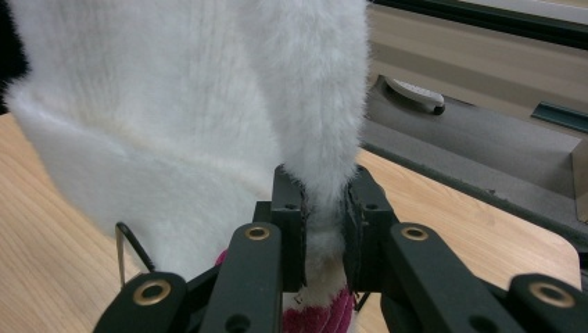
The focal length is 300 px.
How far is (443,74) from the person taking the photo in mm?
1232

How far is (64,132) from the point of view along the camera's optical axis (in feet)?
0.518

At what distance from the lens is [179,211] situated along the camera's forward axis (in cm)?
16.2

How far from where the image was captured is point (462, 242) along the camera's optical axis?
357 millimetres

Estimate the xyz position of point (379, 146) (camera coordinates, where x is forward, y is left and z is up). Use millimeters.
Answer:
(1491, -429, 104)

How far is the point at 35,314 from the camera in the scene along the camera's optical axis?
0.269 m

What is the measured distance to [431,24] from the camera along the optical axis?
3.827 ft

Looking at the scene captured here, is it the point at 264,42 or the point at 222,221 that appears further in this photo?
the point at 222,221

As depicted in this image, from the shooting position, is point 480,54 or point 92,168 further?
point 480,54

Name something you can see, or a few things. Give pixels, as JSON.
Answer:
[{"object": "band", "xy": [325, 215]}]

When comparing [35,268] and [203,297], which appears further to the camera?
[35,268]

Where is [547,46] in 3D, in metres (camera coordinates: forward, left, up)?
(1.006, -0.856, 0.407)

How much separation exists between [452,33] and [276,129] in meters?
1.314

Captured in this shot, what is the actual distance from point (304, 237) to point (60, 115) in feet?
0.501

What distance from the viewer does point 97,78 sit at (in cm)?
14.5

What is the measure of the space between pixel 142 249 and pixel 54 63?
108 mm

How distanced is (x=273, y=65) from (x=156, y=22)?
66mm

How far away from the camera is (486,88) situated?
3.823 feet
